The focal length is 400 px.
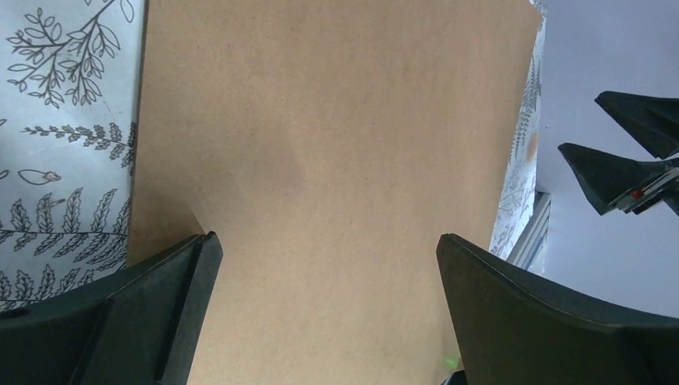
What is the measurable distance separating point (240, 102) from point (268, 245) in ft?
0.214

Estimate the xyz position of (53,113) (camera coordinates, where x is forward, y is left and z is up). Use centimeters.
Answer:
(10.5, 7.8, 2.2)

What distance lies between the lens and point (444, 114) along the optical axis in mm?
280

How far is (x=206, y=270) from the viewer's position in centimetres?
14.1

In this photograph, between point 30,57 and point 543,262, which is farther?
point 543,262

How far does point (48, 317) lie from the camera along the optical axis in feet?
0.218

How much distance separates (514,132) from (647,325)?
0.387 m

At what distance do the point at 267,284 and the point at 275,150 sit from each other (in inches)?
2.48

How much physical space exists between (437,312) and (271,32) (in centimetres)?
29.2

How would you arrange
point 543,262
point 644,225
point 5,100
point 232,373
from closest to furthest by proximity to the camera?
point 5,100 → point 232,373 → point 644,225 → point 543,262

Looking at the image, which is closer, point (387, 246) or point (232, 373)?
point (232, 373)

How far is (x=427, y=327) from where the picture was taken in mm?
352

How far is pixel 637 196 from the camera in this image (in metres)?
0.380

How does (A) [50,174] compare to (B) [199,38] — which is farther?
(B) [199,38]

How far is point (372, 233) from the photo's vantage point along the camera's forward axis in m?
0.244

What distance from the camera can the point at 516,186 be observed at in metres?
0.467

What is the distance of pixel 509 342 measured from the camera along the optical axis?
9.2 cm

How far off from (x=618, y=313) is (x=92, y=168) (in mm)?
135

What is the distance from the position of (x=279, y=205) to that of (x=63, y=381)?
11.8 centimetres

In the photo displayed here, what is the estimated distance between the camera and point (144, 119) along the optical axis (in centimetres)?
12.4

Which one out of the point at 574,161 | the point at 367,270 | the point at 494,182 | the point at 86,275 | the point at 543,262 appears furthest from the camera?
the point at 543,262

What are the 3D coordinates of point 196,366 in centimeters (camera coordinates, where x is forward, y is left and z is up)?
(16.4, 6.0, -7.3)

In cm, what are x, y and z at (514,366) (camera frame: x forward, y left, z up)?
(9.0, -3.9, -3.9)
